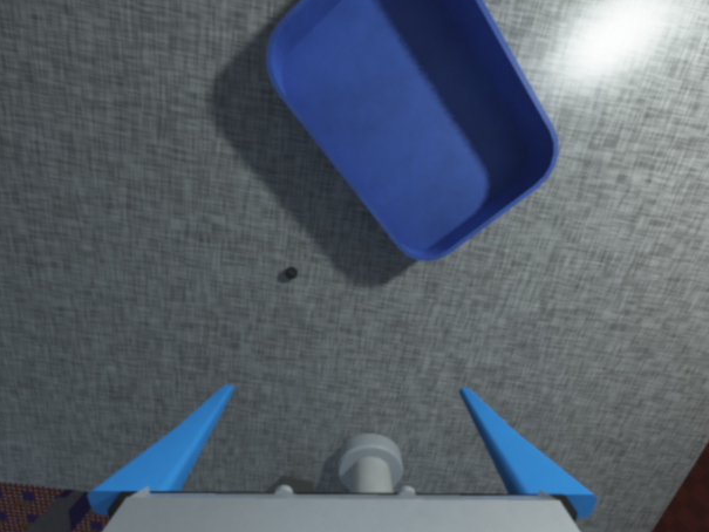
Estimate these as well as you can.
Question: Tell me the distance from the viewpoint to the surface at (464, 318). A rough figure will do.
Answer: ~0.34 metres

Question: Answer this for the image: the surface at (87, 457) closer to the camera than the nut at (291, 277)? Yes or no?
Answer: no

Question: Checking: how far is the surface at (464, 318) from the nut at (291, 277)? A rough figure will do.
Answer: ~0.21 metres

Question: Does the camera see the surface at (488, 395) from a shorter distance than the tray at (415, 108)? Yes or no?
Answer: no

